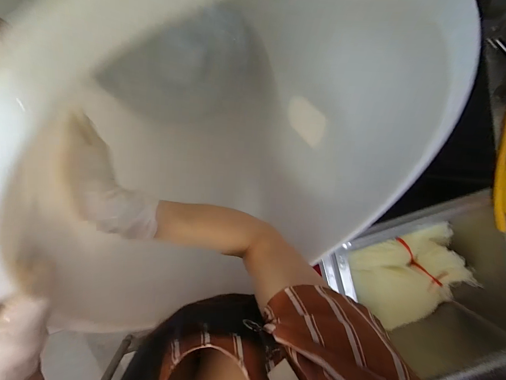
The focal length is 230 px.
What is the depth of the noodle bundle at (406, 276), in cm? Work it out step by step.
Endpoints: (356, 299), (465, 260)
Real span ≈ 41.1 cm
Apparent span = √((465 - 356)² + (299 - 260)²) = 116 px
Distance = focal length · real span / apparent span = 230 · 41.1 / 116 = 81.5 cm
